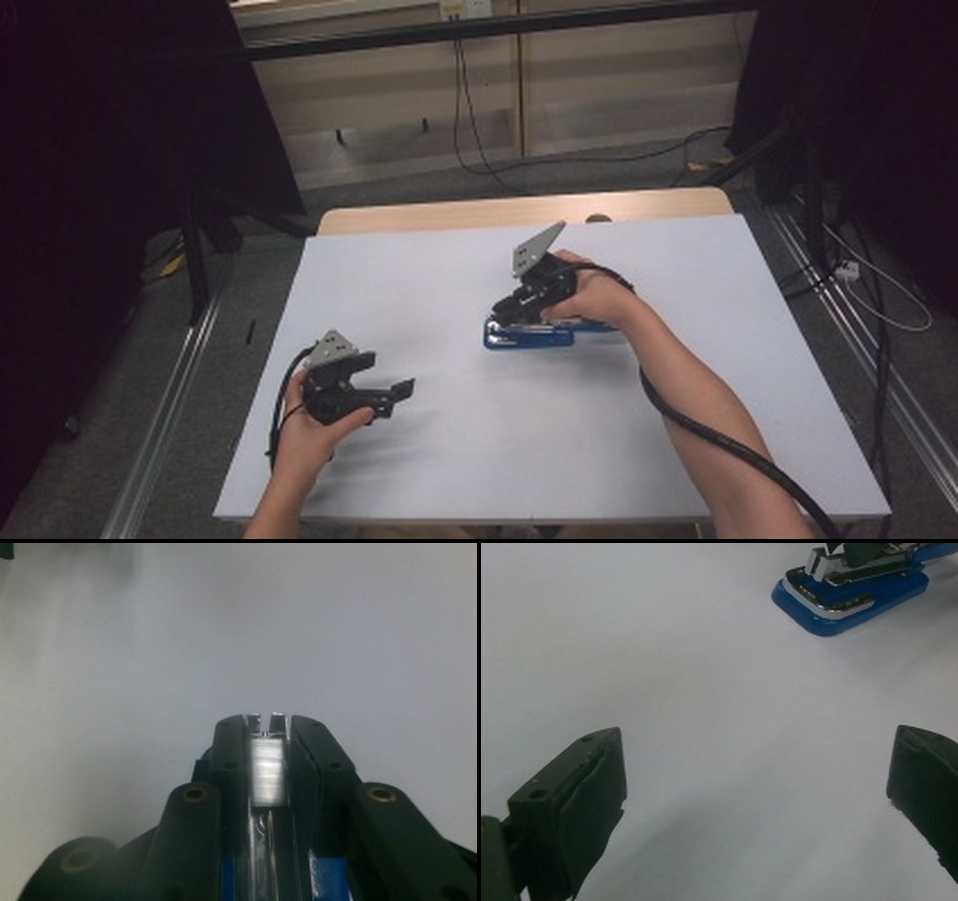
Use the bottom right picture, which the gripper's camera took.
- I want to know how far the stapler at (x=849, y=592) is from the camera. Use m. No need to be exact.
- 0.22 metres.
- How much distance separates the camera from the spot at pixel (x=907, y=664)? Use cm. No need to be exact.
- 21 centimetres.
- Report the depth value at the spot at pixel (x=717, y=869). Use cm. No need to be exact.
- 13 centimetres.
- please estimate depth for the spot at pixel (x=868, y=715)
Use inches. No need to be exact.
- 7 inches.
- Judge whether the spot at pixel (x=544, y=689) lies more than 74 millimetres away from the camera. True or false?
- True.
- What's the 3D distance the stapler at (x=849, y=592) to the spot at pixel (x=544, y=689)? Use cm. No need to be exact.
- 20 centimetres.
